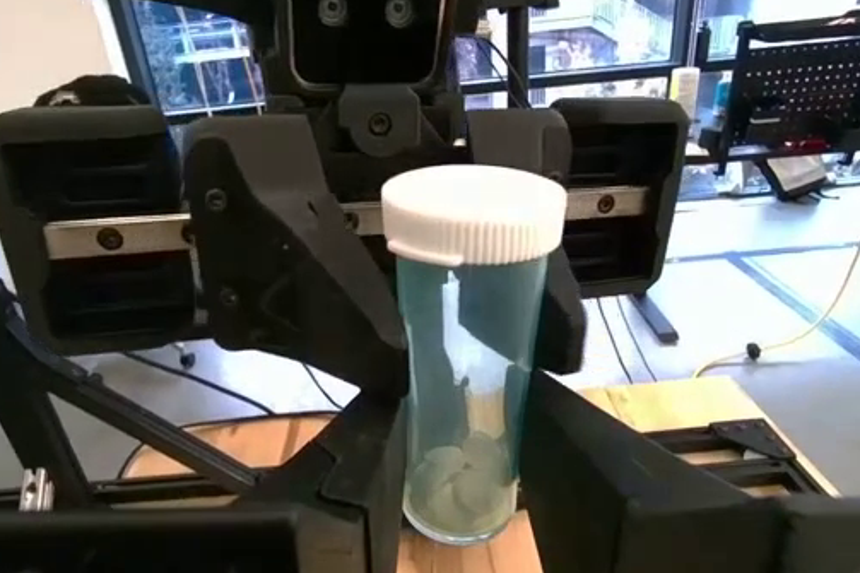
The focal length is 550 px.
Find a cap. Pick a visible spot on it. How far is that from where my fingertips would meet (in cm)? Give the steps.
Where the fingertips would meet: pixel (462, 390), depth ≈ 10.9 cm
Cap: pixel (476, 216), depth ≈ 7.8 cm
Ahead = object depth - fingertip depth = 7.8 - 10.9 = -3.1 cm
Right of the fingertips ≈ -0.1 cm
Down from the fingertips ≈ -3.0 cm
Straight-line distance = √(ahead² + right² + down²) = √((-3.1)² + (-0.1)² + (-3.0)²) = 4.3 cm
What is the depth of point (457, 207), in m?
0.080
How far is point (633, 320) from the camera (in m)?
2.416
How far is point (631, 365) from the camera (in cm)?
213.3
